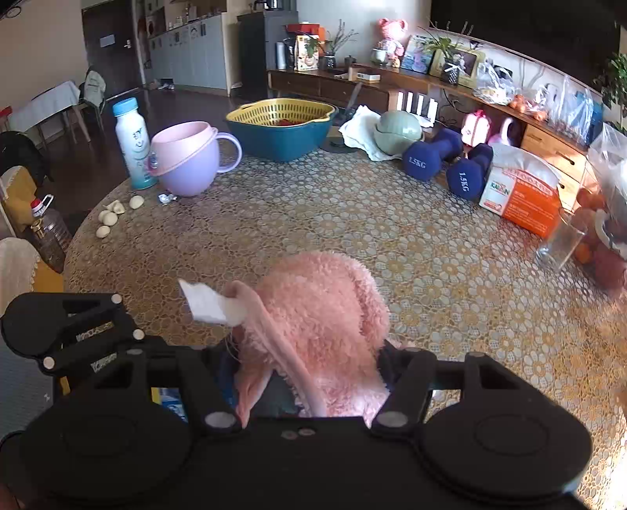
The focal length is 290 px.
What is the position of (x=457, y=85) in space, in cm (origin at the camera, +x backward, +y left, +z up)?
(-129.0, -86.5, 105.9)

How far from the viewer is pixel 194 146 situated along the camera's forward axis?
32.8cm

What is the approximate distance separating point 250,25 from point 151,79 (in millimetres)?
2789

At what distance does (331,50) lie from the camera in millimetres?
1816

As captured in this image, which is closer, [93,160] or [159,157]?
[159,157]

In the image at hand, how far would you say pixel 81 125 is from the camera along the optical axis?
6.700 feet

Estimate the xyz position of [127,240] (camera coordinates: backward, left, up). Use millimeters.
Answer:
(-332, 239, 36)

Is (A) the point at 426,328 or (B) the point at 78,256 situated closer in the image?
(A) the point at 426,328

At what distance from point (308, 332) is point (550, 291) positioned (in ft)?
1.14

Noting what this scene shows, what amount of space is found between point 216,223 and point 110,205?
19.3 cm

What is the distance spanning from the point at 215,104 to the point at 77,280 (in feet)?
8.70

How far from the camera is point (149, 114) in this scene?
2.39 metres

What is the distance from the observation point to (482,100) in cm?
110.6

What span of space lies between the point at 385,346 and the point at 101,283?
326 mm

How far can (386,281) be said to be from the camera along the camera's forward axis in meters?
0.28

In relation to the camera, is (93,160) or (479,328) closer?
(479,328)

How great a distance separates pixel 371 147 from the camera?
18.98 inches

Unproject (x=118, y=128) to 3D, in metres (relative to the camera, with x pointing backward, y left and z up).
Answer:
(-0.339, 0.292, 0.213)

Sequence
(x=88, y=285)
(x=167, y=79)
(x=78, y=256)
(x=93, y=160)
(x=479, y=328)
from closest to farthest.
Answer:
(x=479, y=328), (x=88, y=285), (x=78, y=256), (x=93, y=160), (x=167, y=79)

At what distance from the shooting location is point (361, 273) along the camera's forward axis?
0.12 m

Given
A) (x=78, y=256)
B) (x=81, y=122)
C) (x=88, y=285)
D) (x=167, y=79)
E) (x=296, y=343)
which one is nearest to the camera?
(x=296, y=343)

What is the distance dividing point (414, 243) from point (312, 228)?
0.398 feet

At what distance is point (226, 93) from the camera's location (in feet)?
8.29
